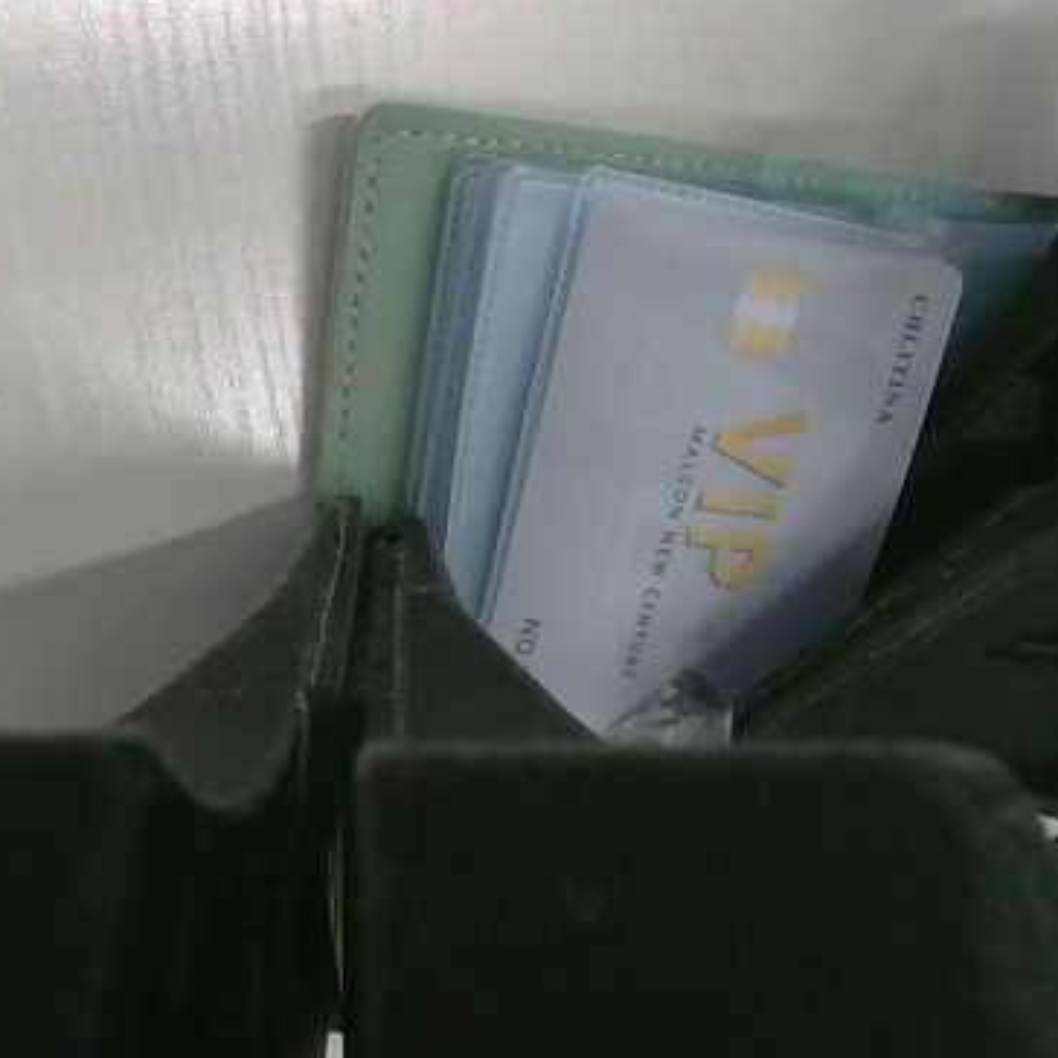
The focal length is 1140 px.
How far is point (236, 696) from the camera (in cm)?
8.6
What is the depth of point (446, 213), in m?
0.14
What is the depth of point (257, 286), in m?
0.14
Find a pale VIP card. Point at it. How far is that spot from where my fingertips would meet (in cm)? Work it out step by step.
Where the fingertips would meet: pixel (386, 544), depth ≈ 14.9 cm
Pale VIP card: pixel (739, 370), depth ≈ 13.7 cm
Ahead = object depth − fingertip depth = 13.7 − 14.9 = -1.2 cm
Right of the fingertips ≈ 4.3 cm
Down from the fingertips ≈ -2.2 cm
Distance = √(ahead² + right² + down²) = √((-1.2)² + 4.3² + (-2.2)²) = 5.0 cm
